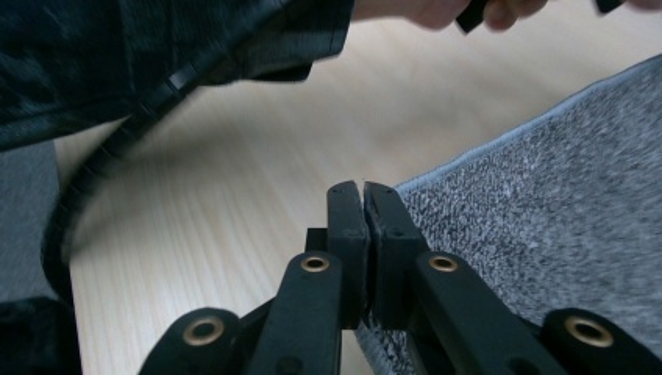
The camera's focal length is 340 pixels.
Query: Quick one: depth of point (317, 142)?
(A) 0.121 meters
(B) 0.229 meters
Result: B
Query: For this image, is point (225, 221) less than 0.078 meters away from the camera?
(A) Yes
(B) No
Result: B
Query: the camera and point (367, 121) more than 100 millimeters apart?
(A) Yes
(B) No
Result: A
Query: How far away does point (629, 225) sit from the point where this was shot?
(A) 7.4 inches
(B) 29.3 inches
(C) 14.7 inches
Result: A
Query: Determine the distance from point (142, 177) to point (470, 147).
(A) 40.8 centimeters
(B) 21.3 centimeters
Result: B
